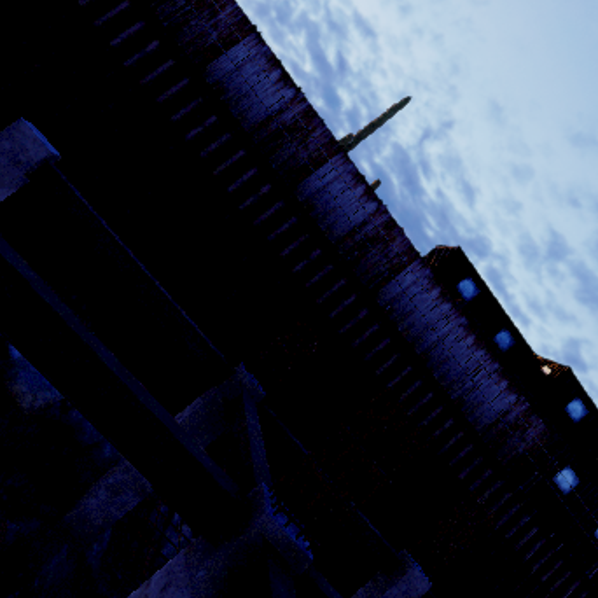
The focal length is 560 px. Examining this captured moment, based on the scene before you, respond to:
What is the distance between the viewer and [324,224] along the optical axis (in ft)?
54.5

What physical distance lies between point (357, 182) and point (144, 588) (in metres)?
13.4

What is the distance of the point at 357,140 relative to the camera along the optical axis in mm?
27880

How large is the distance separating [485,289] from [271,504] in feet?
65.0

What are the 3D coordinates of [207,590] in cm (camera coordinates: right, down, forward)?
(-70, 233, 462)

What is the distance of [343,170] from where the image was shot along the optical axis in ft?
54.2

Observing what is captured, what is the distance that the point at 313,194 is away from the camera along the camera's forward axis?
16487mm

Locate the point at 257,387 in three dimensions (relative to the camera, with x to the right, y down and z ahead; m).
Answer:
(-0.63, 1.49, 9.60)

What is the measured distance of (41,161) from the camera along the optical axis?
891cm

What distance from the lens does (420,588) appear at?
34.3ft

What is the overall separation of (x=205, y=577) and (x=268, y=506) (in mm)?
711

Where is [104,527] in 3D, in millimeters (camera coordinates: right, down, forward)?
(-3072, 3690, 9532)

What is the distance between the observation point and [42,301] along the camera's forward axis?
14.2 ft

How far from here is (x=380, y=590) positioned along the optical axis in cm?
1050

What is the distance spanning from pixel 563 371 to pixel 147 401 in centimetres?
2021

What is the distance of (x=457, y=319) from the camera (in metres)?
17.5

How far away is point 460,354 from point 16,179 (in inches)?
526

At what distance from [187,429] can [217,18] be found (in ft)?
37.9
